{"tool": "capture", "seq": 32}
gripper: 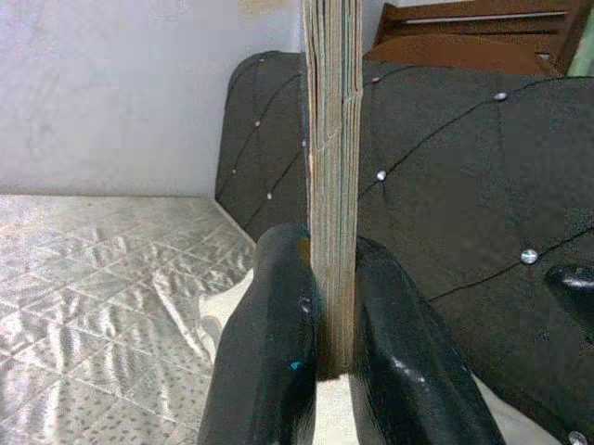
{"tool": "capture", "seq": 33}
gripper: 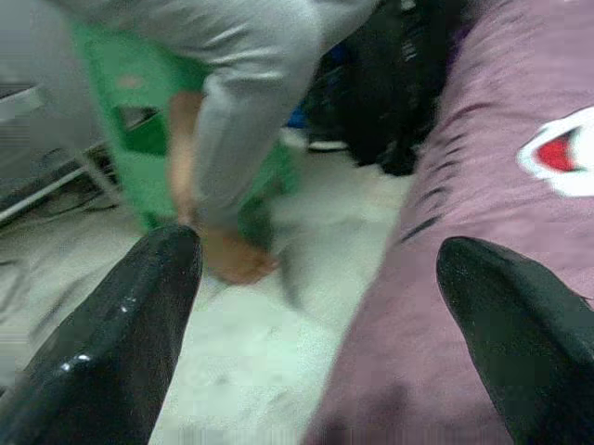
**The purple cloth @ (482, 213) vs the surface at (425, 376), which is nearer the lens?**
the surface at (425, 376)

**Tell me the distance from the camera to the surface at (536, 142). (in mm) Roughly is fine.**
roughly 300 millimeters

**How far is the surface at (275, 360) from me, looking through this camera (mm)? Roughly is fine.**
roughly 729 millimeters

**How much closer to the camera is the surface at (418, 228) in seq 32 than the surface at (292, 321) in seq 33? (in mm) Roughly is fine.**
129 millimeters

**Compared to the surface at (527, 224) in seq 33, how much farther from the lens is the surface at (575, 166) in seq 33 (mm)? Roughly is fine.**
roughly 57 millimeters

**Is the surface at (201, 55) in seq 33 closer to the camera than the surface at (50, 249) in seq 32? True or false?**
true

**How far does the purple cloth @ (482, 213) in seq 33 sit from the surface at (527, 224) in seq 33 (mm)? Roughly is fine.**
roughly 30 millimeters

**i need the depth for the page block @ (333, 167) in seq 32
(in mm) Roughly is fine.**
roughly 72 millimeters

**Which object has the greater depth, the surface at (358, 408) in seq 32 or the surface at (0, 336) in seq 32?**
the surface at (0, 336) in seq 32

